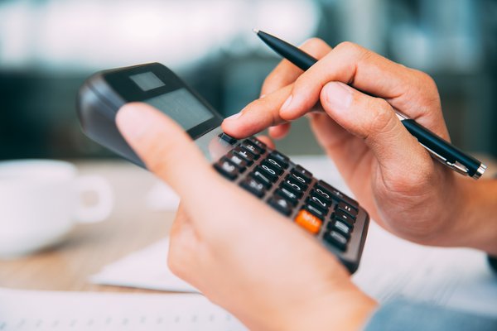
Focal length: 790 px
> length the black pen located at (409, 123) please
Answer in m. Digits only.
0.131
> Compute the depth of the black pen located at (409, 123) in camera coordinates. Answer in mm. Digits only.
390
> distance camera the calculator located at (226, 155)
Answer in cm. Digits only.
33.8
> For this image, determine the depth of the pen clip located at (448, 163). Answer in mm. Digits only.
386
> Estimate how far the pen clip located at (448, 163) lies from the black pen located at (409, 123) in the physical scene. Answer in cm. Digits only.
2.7
